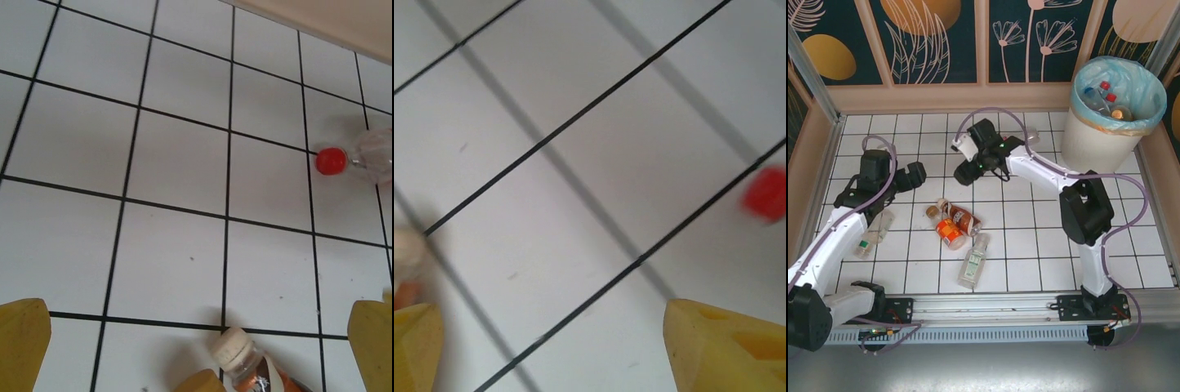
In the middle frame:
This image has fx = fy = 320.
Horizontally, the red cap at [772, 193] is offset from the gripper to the right.
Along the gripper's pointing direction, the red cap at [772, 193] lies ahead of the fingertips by 8.9 centimeters.
